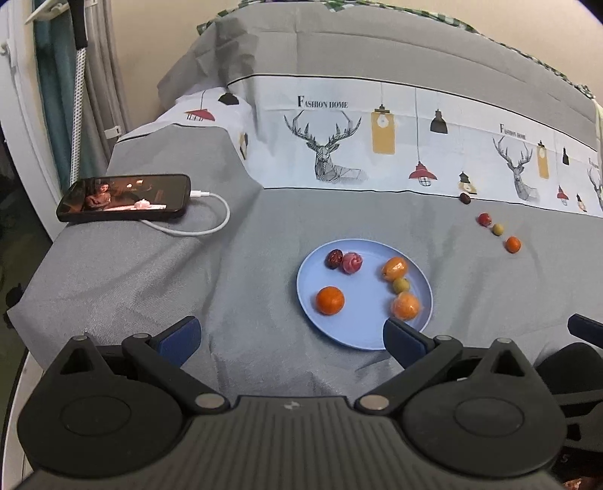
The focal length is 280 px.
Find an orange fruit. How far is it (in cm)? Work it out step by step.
Position in the image: (329, 298)
Edge pixels: (315, 300), (344, 300)
Apparent size = 344 - 315 = 29 px
Physical size ~ 3.9 cm
Depth = focal length * physical size / apparent size = 280 * 3.9 / 29 = 37.7 cm
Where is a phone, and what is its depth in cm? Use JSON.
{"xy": [158, 198], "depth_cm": 28.7}
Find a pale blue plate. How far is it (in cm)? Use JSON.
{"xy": [357, 325], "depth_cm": 36.7}
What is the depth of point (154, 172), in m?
0.331
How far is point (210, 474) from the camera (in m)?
0.036
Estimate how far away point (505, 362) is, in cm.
7.2
